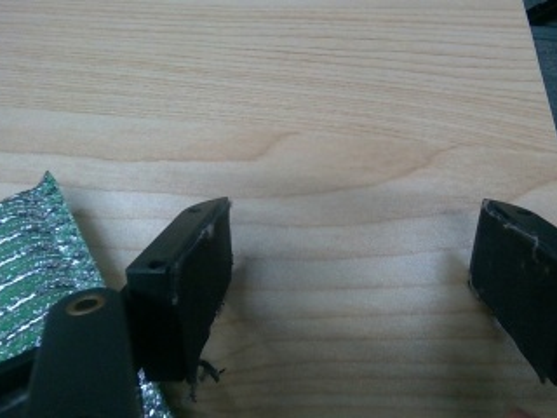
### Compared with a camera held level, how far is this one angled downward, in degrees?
About 60°.

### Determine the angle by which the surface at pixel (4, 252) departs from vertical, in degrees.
About 85°.

